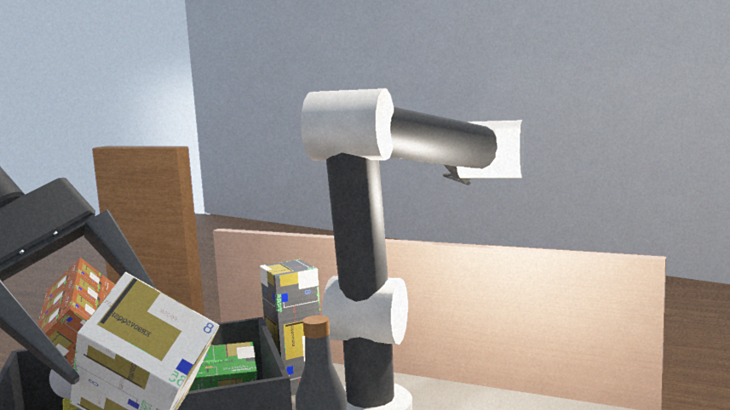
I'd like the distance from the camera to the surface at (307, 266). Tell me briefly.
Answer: The z-distance from the camera to the surface at (307, 266) is 116.3 cm.
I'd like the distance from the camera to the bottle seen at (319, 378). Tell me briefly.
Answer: The z-distance from the camera to the bottle seen at (319, 378) is 81.6 cm.
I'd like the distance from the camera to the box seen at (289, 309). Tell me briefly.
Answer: The z-distance from the camera to the box seen at (289, 309) is 113.7 cm.
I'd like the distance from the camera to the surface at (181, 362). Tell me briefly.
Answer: The z-distance from the camera to the surface at (181, 362) is 57.3 cm.
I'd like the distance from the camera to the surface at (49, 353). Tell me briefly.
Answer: The z-distance from the camera to the surface at (49, 353) is 61.2 cm.
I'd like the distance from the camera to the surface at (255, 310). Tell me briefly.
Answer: The z-distance from the camera to the surface at (255, 310) is 152.5 cm.
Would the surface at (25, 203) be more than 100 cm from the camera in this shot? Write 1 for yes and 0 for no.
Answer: 0
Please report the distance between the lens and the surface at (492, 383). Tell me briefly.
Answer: Relative to the camera, the surface at (492, 383) sits at a depth of 131.1 cm.
